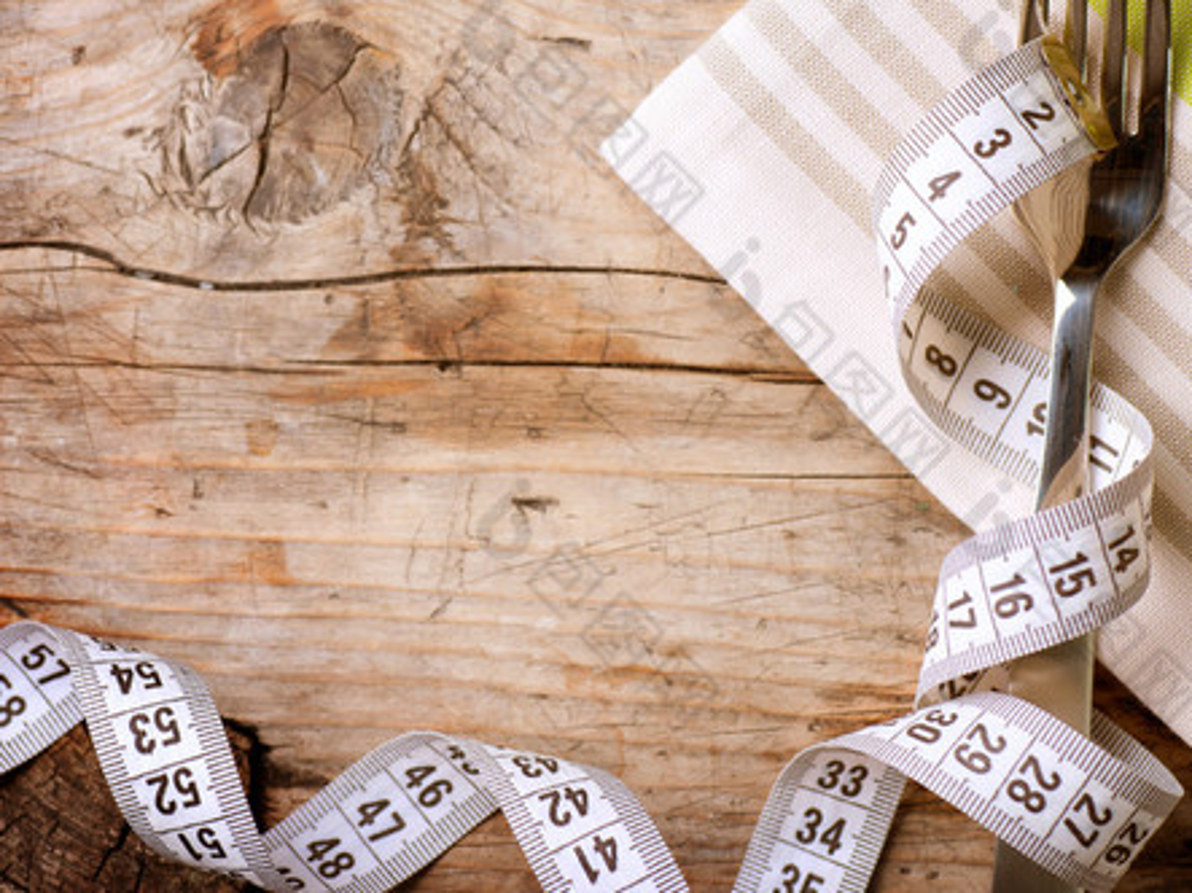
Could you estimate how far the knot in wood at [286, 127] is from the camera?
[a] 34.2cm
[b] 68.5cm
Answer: a
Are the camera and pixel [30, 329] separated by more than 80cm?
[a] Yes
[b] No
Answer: b
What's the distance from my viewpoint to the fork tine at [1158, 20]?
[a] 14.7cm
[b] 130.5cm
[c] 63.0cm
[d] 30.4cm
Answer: d
